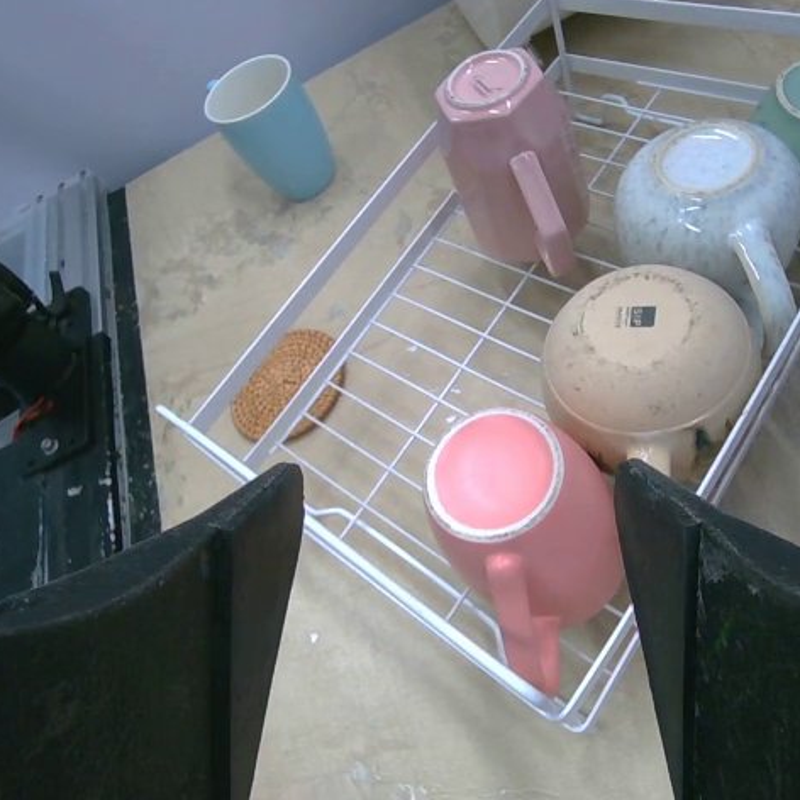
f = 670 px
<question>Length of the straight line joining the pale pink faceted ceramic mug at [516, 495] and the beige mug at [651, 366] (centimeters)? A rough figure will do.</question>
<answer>8</answer>
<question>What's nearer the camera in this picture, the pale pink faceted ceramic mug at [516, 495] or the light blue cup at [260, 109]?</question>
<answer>pale pink faceted ceramic mug</answer>
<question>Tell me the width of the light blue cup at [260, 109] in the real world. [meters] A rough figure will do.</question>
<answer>0.08</answer>
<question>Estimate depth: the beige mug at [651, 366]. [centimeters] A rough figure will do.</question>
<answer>28</answer>
